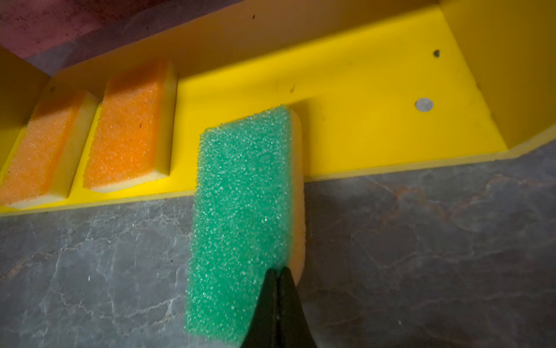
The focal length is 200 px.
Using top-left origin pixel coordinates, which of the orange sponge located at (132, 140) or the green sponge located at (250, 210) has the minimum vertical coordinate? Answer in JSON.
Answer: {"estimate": "the orange sponge"}
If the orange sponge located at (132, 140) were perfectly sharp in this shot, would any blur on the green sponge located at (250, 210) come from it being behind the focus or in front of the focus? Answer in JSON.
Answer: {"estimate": "in front of the focus"}
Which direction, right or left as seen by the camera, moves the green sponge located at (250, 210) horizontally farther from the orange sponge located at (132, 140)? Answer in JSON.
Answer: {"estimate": "right"}
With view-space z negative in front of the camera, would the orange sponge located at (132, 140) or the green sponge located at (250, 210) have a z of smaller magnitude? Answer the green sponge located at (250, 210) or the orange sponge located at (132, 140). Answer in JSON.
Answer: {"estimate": "the green sponge"}
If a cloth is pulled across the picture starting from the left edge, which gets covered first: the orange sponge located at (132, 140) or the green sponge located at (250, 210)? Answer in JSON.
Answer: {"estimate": "the orange sponge"}
